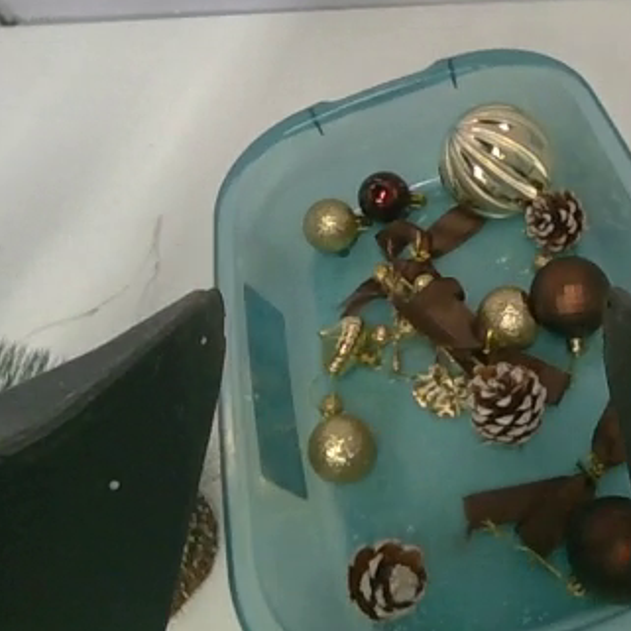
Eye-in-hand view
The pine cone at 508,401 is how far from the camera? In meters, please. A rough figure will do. 0.40 meters
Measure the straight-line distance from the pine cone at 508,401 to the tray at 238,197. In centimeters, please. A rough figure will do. 22 centimeters
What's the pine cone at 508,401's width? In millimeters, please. 39 millimeters
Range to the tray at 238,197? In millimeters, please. 502 millimeters
